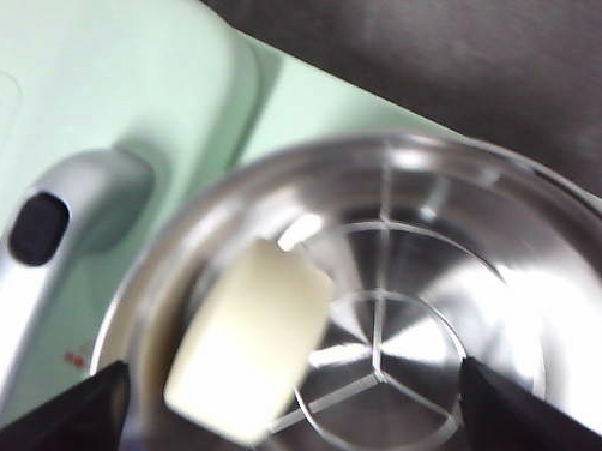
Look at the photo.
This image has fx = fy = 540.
### what is distance between the steel pot near (428, 322) and the spot at (493, 349)
A rough figure will do.
I get 23 mm.

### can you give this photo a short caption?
a pale cream block sits in a shiny metal bowl-like pot beside a mint green appliance.

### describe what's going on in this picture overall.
a wrist or gripper camera is looking down into a shiny round metal container with a pale cream block-like item inside. next to it is a mint green surface with a silver handle-like part that has a black oval on it. dark gripper tips show at the bottom corners, and the background at the top is dark grey.

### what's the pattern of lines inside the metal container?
there are curved rings joined by straight spokes that meet at a point.

